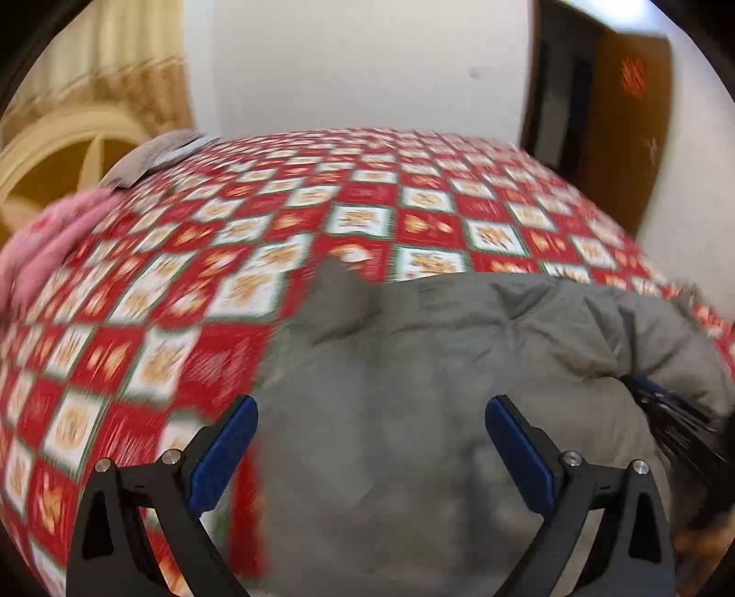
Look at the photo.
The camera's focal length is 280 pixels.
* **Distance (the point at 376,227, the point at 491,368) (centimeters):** 23.3
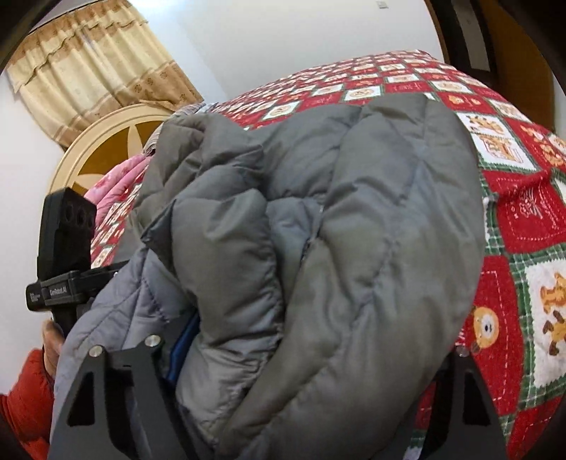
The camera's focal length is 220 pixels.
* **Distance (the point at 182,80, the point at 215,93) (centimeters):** 50.5
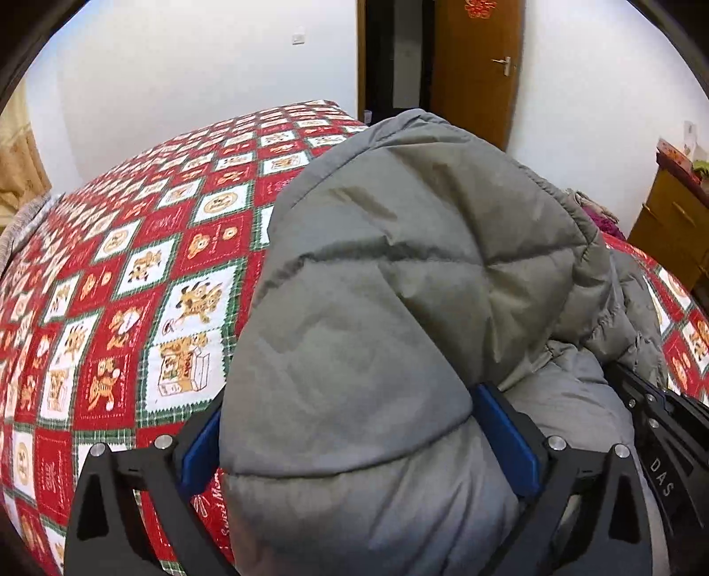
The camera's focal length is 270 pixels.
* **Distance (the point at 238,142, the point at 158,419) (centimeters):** 63.7
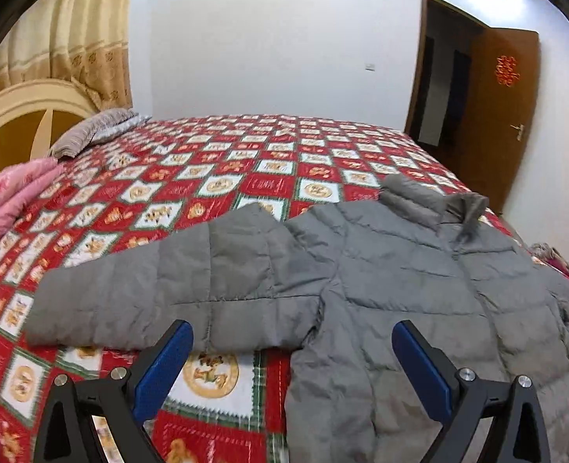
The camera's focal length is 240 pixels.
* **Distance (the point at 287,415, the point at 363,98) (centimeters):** 226.1
